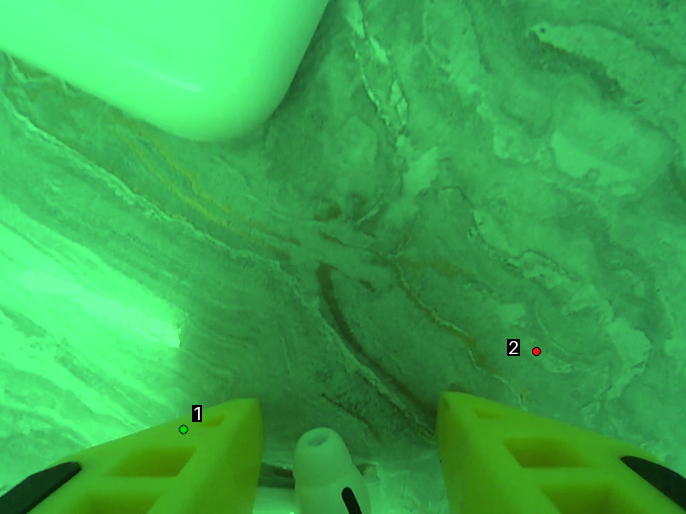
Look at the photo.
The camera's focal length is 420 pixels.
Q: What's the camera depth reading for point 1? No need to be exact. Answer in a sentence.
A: Point 1 is at a depth of 0.08 meters.
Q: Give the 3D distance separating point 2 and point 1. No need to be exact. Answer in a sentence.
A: In the real scene, point 2 and point 1 are separated by 0.07 meters, point to point.
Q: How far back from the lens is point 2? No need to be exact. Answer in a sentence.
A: Point 2 sits 0.09 meters from the camera.
